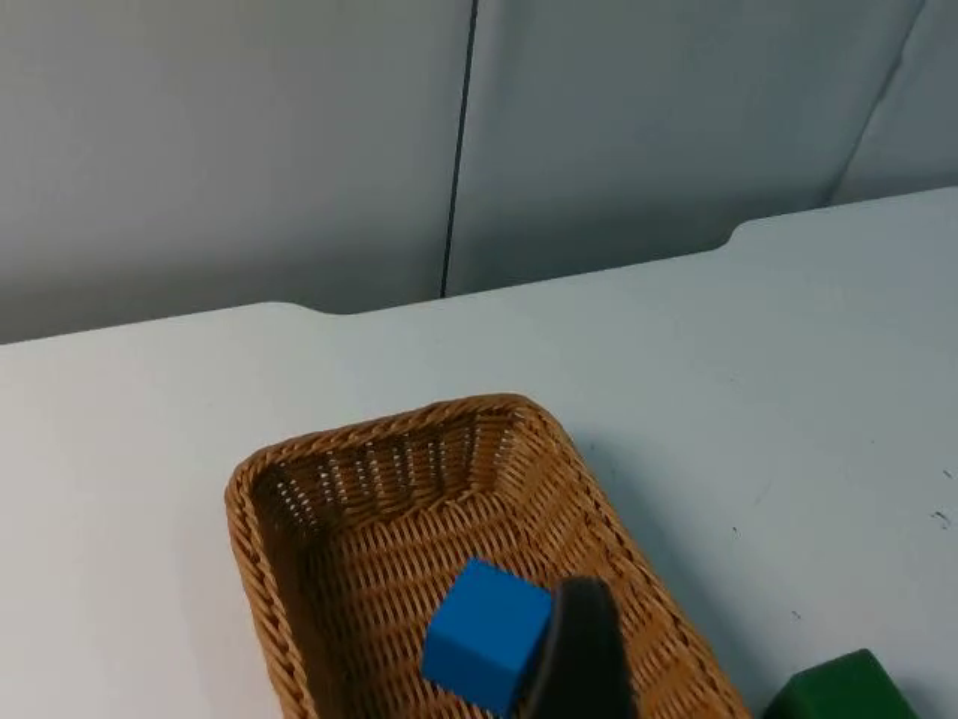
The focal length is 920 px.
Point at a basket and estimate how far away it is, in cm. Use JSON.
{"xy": [391, 427], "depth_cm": 54.3}
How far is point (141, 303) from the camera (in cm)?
72.6
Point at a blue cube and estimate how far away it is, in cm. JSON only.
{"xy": [482, 637], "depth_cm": 45.4}
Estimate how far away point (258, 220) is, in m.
0.707
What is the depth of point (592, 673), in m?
0.091
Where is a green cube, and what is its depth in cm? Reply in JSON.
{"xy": [838, 694], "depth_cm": 46.7}
